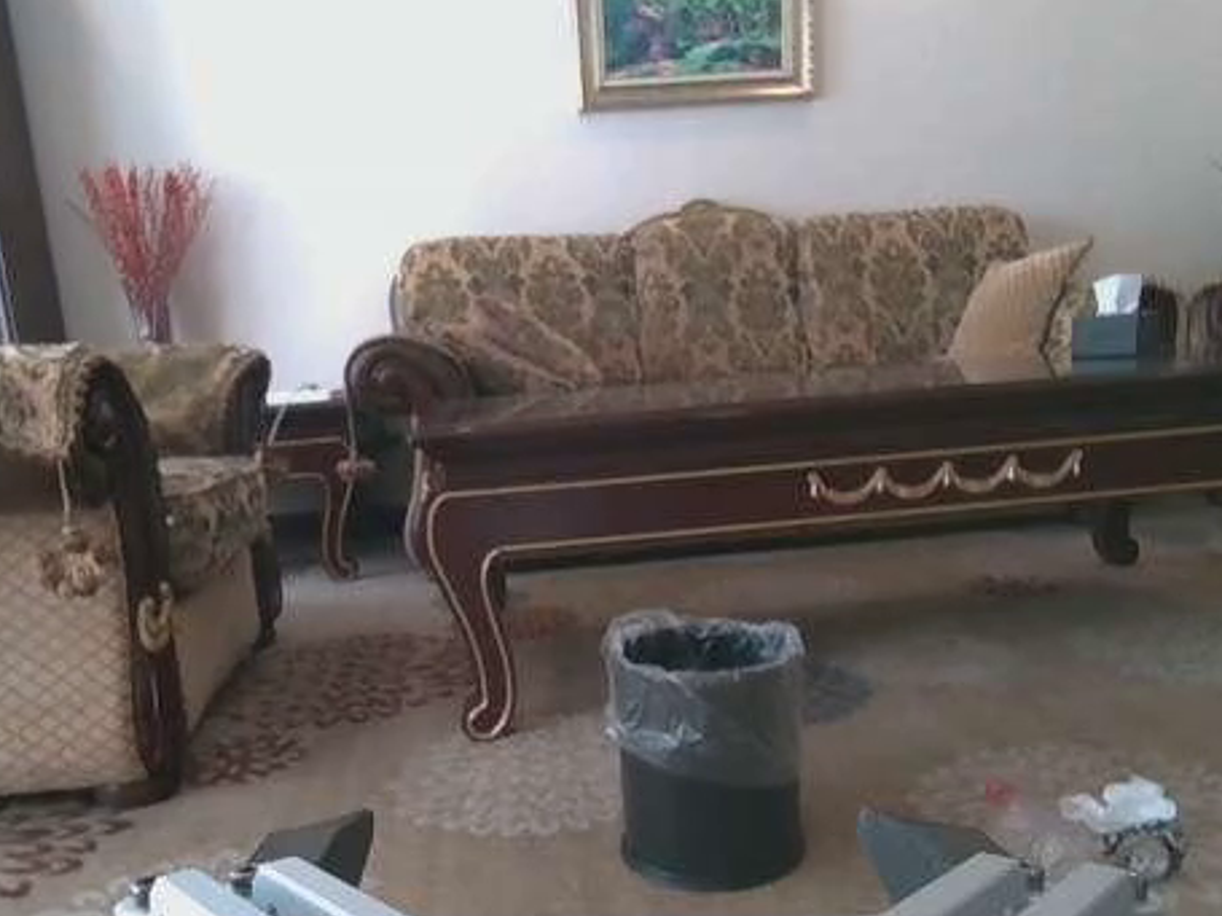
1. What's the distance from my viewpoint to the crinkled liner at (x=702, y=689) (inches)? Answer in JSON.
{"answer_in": 45.1}
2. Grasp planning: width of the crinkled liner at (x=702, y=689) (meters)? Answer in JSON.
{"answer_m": 0.216}
